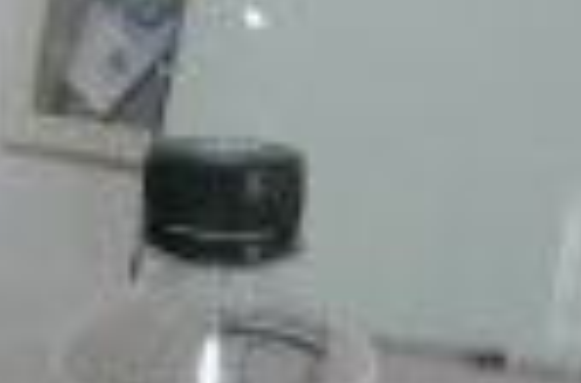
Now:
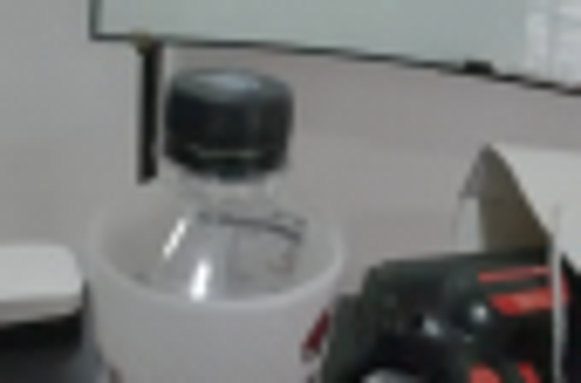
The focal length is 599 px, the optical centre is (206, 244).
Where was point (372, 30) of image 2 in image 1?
[395, 318]
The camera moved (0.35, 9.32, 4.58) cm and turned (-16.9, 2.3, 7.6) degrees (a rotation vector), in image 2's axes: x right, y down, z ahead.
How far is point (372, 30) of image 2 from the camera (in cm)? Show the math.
Match in image 1: (395, 318)
Lens distortion: too large to triangulate
Depth by eye ≈ 59.2 cm
